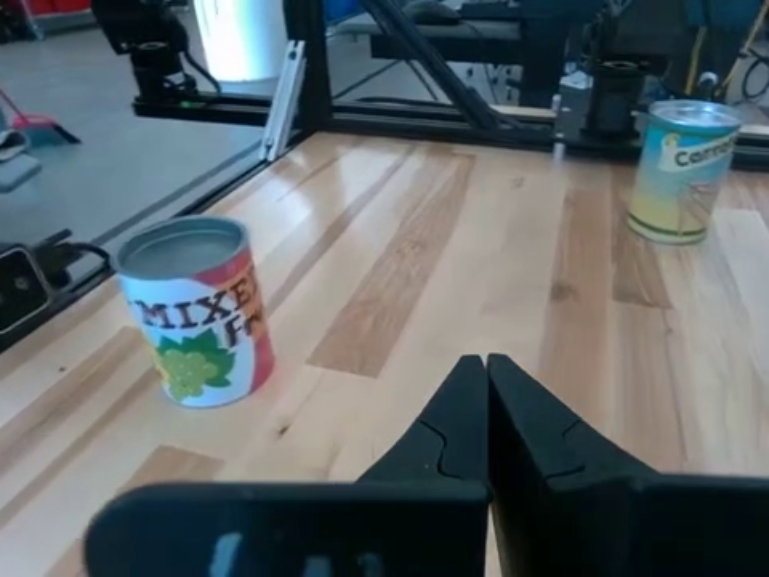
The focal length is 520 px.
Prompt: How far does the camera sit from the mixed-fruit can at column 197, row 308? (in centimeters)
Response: 24.4

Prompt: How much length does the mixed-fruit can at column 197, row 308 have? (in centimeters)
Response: 10.2

